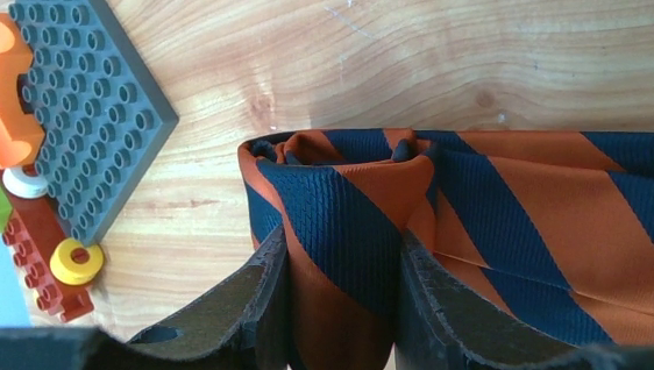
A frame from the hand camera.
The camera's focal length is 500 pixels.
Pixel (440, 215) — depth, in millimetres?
153
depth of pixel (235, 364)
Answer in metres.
0.071
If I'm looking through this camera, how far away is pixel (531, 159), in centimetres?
13.8
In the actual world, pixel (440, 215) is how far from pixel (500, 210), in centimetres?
1.9
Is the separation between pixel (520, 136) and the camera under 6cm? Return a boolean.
false
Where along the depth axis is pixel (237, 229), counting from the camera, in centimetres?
23.2
